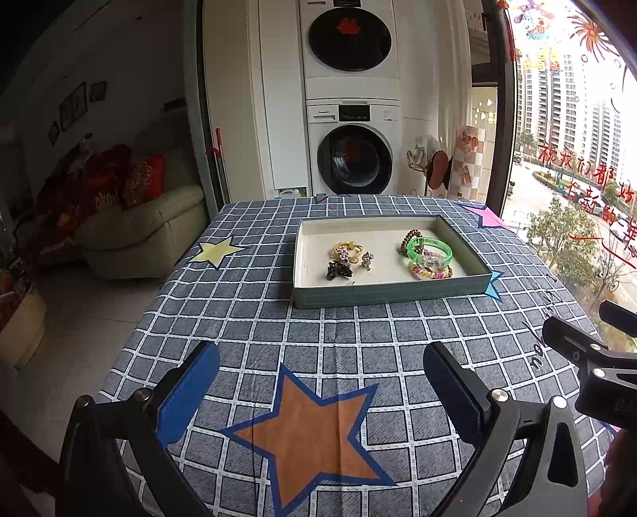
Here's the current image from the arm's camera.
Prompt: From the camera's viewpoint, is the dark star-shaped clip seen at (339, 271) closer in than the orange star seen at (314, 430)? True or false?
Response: False

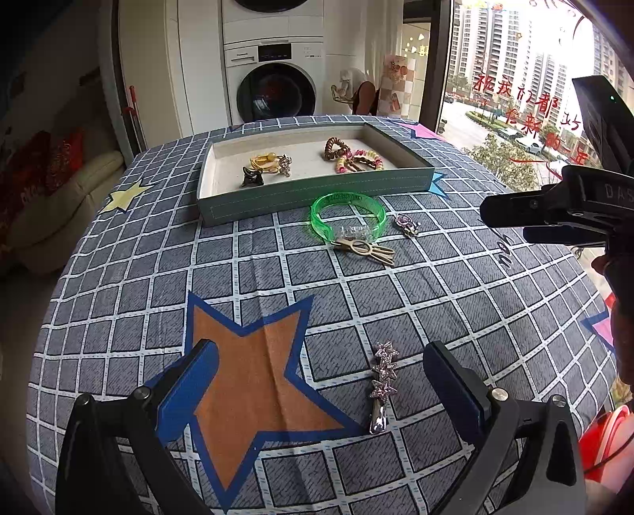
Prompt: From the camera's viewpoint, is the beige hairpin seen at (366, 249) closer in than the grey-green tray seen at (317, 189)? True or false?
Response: True

